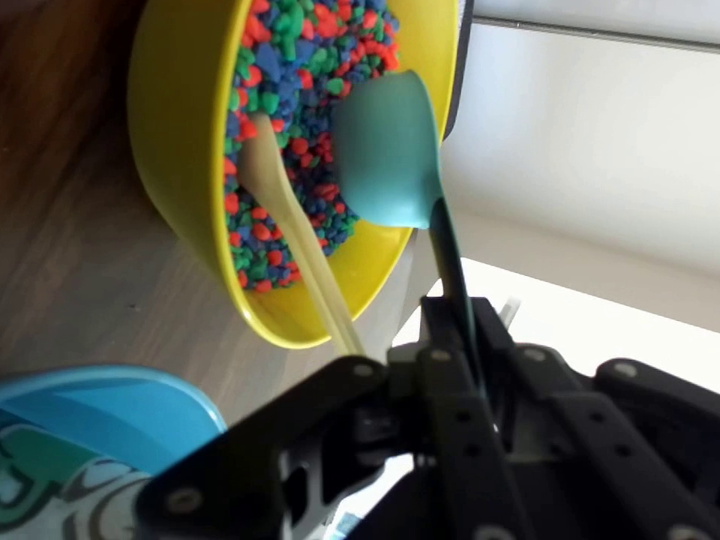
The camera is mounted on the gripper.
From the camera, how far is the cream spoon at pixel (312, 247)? The range from the camera to the cream spoon at pixel (312, 247) is 18.8 centimeters.
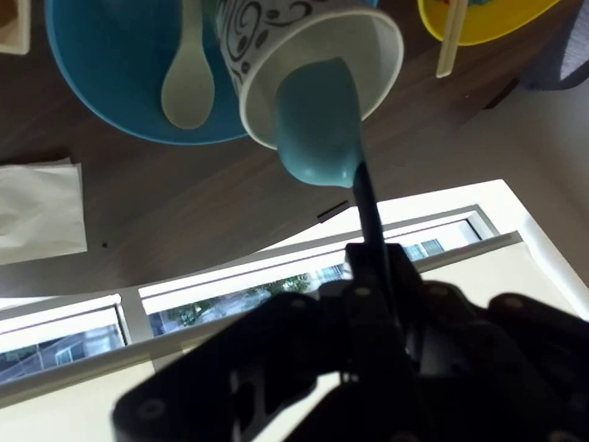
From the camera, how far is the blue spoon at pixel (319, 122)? The range from the camera to the blue spoon at pixel (319, 122) is 17.1 centimeters.
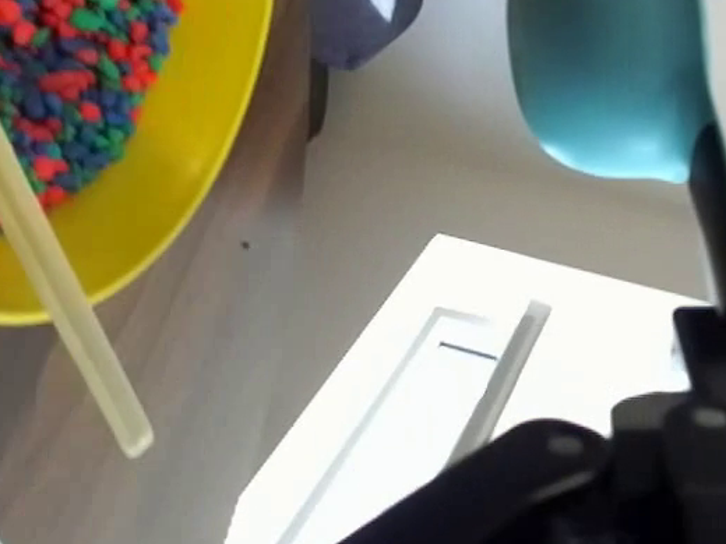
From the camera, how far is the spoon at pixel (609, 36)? The range from the camera to the spoon at pixel (609, 36) is 18.0 centimeters.
